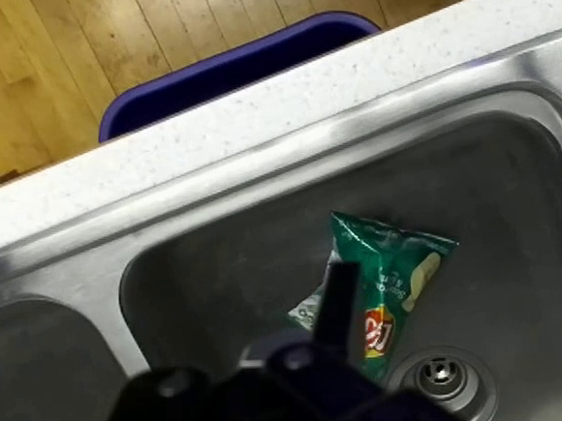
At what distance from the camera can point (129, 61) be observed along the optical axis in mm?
1413

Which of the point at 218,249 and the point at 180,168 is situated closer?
the point at 180,168

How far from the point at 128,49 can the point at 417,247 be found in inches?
37.06

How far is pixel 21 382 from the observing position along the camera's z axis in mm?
762

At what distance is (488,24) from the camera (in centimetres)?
46.4

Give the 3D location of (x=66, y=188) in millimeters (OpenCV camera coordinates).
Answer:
(-150, -16, 548)

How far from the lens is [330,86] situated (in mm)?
496

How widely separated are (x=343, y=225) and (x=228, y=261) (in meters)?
0.131

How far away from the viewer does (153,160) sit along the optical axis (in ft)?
1.748

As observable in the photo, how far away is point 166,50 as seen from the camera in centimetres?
139.5

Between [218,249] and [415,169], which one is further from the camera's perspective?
[218,249]

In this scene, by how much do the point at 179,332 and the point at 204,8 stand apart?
859 mm

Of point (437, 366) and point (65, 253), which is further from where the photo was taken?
point (437, 366)

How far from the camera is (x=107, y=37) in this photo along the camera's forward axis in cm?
140.5

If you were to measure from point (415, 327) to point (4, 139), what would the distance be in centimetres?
107.6

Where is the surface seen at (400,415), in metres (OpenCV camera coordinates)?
(0.016, 0.028, 0.094)

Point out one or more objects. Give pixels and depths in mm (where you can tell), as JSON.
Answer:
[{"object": "green packet", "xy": [396, 255], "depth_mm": 609}, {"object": "purple bin", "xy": [220, 76]}]

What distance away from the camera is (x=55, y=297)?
580 millimetres
